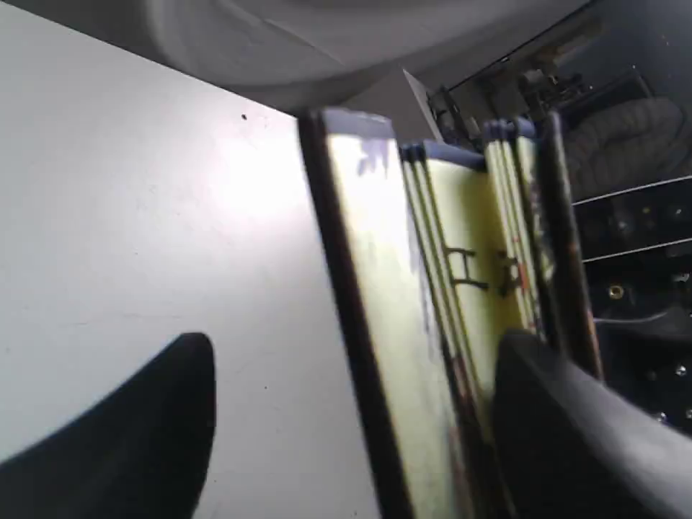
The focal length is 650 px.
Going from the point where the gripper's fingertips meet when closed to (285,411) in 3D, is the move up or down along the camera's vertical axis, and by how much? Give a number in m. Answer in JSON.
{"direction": "down", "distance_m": 0.074}

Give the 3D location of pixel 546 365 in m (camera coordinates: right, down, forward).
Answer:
(0.031, 0.016, 0.102)

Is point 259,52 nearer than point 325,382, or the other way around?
point 325,382

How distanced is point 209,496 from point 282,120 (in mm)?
403

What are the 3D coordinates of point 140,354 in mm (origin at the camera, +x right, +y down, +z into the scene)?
(-104, 48, 335)

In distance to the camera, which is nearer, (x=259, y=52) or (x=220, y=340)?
(x=220, y=340)

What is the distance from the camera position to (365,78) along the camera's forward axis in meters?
2.079

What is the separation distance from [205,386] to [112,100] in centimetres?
35.2

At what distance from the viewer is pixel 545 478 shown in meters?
0.099

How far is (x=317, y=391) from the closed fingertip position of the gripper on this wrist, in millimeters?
347

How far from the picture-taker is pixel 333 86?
2023mm

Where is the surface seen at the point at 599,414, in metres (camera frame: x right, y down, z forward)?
(0.033, 0.020, 0.087)

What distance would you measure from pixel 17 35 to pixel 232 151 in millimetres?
184

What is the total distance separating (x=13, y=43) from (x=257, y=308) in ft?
0.711

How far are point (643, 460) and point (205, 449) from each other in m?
0.070

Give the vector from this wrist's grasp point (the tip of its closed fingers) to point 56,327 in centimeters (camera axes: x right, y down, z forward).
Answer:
(-13.4, 0.8, 17.7)

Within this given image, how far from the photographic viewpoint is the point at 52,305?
0.997 feet

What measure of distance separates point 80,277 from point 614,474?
11.74 inches

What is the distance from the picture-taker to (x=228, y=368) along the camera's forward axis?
0.390 metres

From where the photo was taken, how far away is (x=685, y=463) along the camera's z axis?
7.4 centimetres

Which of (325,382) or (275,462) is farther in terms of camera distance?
(325,382)

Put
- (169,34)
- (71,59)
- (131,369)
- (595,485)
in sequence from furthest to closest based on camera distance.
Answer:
(169,34)
(71,59)
(131,369)
(595,485)

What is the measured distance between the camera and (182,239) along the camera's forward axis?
16.11 inches

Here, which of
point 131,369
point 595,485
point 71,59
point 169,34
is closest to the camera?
point 595,485

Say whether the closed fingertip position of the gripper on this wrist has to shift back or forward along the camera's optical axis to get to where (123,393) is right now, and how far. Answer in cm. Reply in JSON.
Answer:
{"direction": "back", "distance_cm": 2.9}

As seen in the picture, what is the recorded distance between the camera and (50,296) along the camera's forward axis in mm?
304

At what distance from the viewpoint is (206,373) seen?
111 millimetres
